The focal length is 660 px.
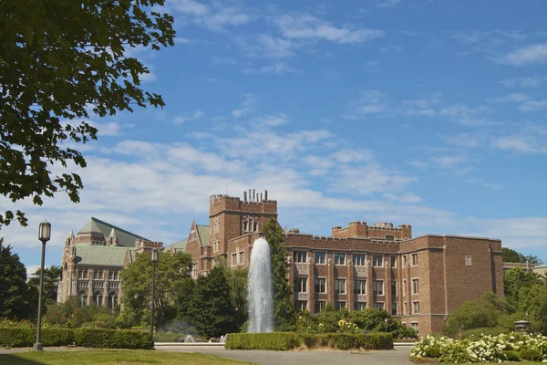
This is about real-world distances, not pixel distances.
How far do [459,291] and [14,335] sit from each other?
5381cm

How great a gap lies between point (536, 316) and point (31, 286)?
50519 mm

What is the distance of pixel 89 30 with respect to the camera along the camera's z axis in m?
9.71

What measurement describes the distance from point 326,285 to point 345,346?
39.4 m

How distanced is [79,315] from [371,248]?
33124 millimetres

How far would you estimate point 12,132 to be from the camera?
10062mm

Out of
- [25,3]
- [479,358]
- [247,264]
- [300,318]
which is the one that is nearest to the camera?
[25,3]

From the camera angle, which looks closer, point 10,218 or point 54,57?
point 54,57

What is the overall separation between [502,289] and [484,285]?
3.63 meters

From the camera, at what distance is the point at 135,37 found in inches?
451

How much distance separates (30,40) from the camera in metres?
8.04

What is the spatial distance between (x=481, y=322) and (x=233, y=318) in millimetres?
23104

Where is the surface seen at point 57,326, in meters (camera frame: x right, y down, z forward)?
(-9.58, 6.38, 29.41)

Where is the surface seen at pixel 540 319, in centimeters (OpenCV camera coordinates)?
(2189, 1127, 5434)

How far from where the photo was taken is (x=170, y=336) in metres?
49.9

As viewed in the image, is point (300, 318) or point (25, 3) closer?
point (25, 3)

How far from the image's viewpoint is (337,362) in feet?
74.3

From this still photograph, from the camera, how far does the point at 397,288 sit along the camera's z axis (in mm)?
74750

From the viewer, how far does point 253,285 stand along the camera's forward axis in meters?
62.3

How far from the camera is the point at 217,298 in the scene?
59.2 m

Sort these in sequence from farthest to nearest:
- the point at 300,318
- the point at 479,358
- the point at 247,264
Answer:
1. the point at 247,264
2. the point at 300,318
3. the point at 479,358

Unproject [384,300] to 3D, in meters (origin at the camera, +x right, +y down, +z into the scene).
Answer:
(12.30, 13.11, 73.50)

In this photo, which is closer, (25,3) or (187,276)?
(25,3)
